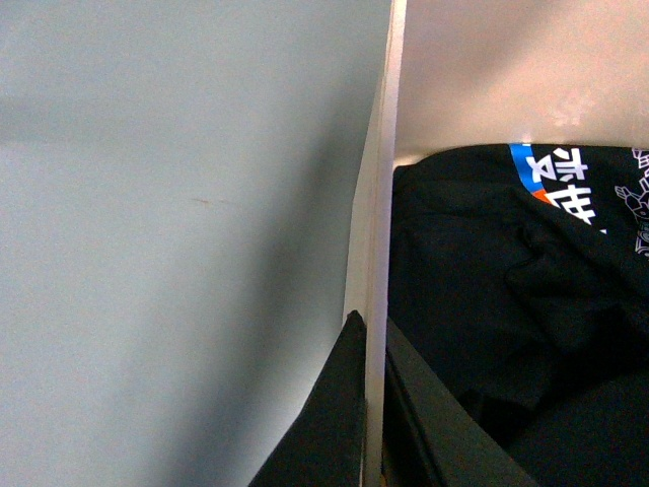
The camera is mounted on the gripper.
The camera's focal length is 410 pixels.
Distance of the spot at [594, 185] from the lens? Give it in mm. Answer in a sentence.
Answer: The distance from the camera to the spot at [594, 185] is 270 mm.
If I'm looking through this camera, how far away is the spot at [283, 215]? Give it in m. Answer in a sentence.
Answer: Seen from the camera, the spot at [283, 215] lies at a depth of 0.350 m.
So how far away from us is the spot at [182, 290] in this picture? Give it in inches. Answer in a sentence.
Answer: The spot at [182, 290] has a depth from the camera of 12.6 in.
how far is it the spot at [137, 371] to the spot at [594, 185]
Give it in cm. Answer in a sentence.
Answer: distance from the spot at [137, 371] to the spot at [594, 185] is roughly 34.9 cm
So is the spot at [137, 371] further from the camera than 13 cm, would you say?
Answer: yes
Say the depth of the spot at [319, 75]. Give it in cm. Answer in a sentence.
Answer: The spot at [319, 75] has a depth from the camera of 38.2 cm.
